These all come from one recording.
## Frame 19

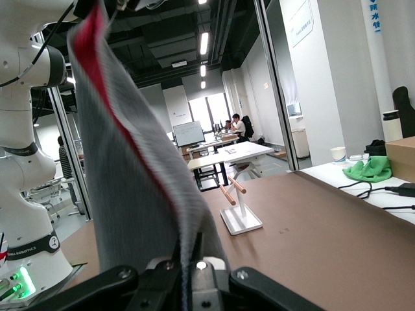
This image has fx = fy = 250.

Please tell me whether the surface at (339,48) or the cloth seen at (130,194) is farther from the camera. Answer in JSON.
{"result": "surface at (339,48)"}
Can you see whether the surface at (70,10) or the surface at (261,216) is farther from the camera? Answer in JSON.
{"result": "surface at (261,216)"}
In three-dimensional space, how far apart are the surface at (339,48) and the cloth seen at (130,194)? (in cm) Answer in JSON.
{"result_cm": 274.1}
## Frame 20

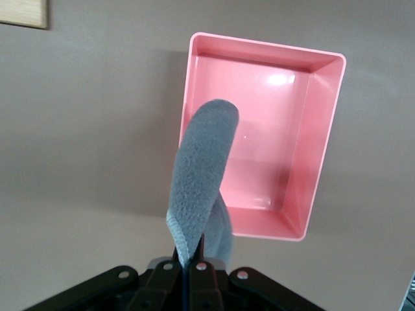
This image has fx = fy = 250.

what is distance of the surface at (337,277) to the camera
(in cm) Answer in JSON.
{"result_cm": 59.6}
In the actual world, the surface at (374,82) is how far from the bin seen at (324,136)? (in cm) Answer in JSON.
{"result_cm": 19.6}
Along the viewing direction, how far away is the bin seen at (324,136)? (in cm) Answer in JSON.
{"result_cm": 41.5}
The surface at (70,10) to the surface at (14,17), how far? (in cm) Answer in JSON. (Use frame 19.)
{"result_cm": 11.7}
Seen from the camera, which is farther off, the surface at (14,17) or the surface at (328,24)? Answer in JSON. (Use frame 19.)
{"result": "surface at (328,24)"}
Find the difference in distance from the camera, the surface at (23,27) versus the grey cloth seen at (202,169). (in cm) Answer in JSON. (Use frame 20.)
{"result_cm": 29.1}
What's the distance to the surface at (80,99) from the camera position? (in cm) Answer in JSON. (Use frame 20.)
{"result_cm": 48.0}
